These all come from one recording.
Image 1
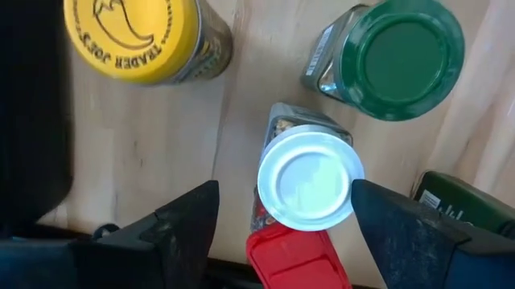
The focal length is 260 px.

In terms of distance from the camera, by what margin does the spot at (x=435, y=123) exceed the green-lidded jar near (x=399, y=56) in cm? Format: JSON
{"result_cm": 11.3}
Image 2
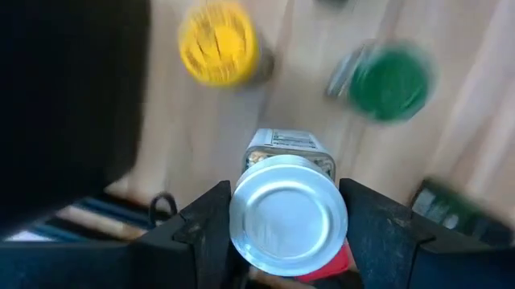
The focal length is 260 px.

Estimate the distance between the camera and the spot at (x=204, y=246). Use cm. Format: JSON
{"result_cm": 7.1}
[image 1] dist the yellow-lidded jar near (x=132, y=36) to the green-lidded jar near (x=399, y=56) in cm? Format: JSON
{"result_cm": 8.9}
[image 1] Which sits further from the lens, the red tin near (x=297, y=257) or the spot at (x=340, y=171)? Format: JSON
{"result": "red tin near (x=297, y=257)"}
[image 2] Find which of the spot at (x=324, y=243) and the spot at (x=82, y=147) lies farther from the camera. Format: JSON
{"result": "spot at (x=82, y=147)"}
